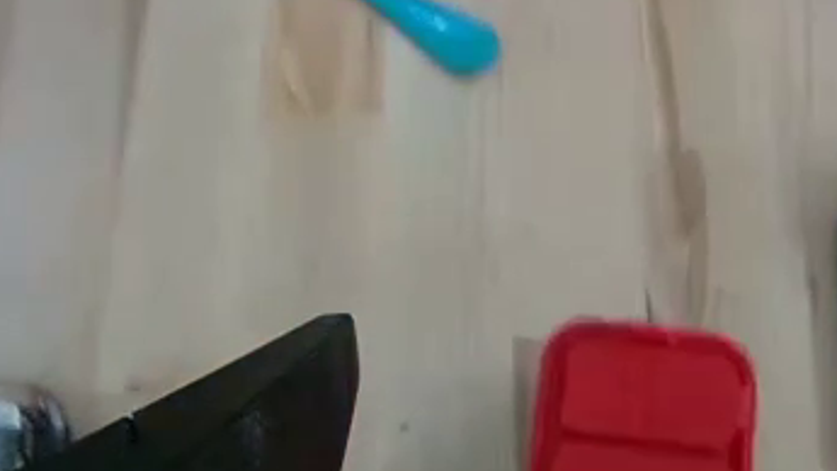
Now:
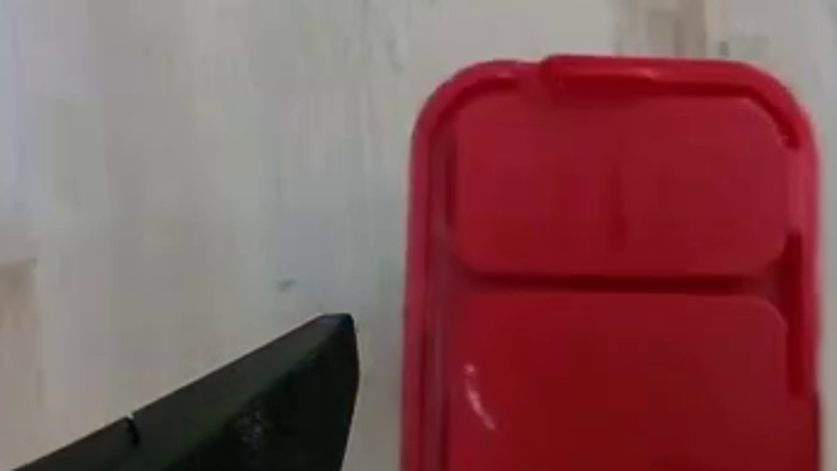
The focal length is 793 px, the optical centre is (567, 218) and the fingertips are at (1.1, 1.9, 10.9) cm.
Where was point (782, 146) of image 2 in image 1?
[737, 384]
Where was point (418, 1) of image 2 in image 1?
[514, 241]
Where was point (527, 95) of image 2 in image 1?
[607, 341]
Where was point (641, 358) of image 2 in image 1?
out of view
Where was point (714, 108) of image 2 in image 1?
[704, 359]
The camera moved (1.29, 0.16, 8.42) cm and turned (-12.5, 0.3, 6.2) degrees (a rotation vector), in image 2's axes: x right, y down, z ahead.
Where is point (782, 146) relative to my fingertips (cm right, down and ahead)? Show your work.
Match in image 1: (737, 384)
Lens distortion: small
Corrected for the turn = (737, 384) rotated by (12.5, -0.3, -6.2) degrees = (737, 190)
Parallax in x = 737 − 782 = -45 px
Pixels from centre = 737 − 567 = 170 px
Depth = (focal length × move right − pixels from centre × move ahead) ÷ parallax = (793 × 1.29 − 170 × 8.42) ÷ (-45) = (1022.97 − 1431.4) ÷ (-45) = -408.43 ÷ (-45) = 9.1 cm
Right of the camera = (x − centre x) × depth ÷ focal length = (782 − 567) × 9.1 ÷ 793 = 2.5 cm
Down from the camera = (y − centre y) × depth ÷ focal length = (146 − 218) × 9.1 ÷ 793 = -0.8 cm
From the fingertips = (right, down, depth) − fingertips = (2.5, -0.8, 9.1) − (1.1, 1.9, 10.9) = (1.4, -2.7, -1.8) cm
Between the fingers? no
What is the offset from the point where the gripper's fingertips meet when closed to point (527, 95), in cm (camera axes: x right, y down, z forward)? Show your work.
Match in image 1: (607, 341)
Lens distortion: small
Corrected for the turn = (607, 341) rotated by (12.5, -0.3, -6.2) degrees = (606, 163)
Parallax in x = 606 − 527 = 79 px
Pixels from centre = 606 − 567 = 39 px
Depth = (focal length × move right − pixels from centre × move ahead) ÷ parallax = (793 × 1.29 − 39 × 8.42) ÷ 79 = (1022.97 − 328.38) ÷ 79 = 694.59 ÷ 79 = 8.8 cm
Right of the camera = (x − centre x) × depth ÷ focal length = (527 − 567) × 8.8 ÷ 793 = -0.4 cm
Down from the camera = (y − centre y) × depth ÷ focal length = (95 − 218) × 8.8 ÷ 793 = -1.4 cm
From the fingertips = (right, down, depth) − fingertips = (-0.4, -1.4, 8.8) − (1.1, 1.9, 10.9) = (-1.5, -3.3, -2.1) cm
Between the fingers? no
